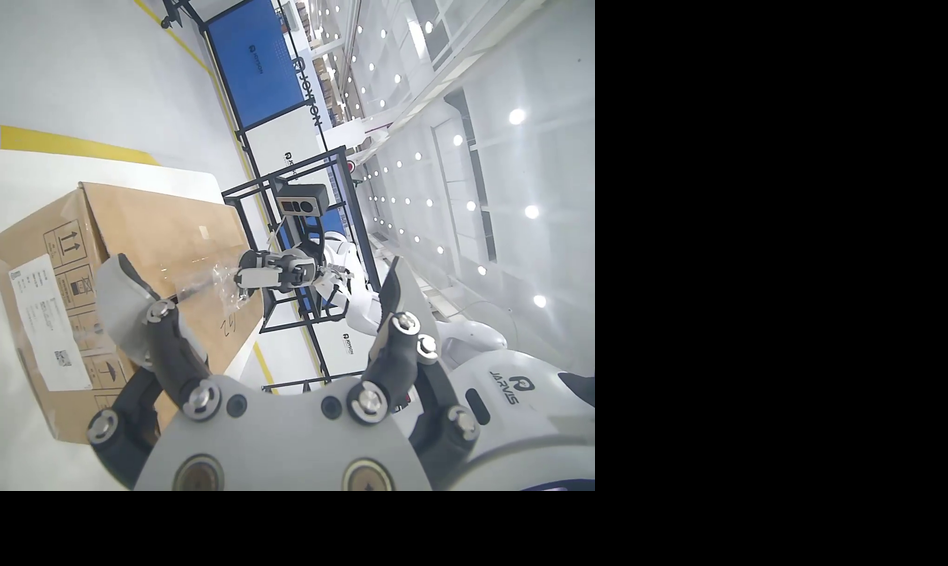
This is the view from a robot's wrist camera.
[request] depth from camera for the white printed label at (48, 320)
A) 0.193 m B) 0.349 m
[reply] A)
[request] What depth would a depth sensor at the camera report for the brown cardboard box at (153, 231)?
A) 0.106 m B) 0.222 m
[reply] B)
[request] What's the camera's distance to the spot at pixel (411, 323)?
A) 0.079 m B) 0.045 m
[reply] A)
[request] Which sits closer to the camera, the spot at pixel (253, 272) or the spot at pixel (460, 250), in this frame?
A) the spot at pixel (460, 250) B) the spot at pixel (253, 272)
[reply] B)
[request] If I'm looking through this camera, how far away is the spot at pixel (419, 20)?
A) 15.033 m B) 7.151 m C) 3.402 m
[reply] C)
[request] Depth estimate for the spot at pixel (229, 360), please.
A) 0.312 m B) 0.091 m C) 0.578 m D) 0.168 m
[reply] A)
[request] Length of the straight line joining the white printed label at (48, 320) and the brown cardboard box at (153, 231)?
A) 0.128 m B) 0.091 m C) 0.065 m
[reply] A)
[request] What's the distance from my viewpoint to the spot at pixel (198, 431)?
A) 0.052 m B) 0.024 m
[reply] A)
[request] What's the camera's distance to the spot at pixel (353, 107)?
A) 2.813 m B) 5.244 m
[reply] B)
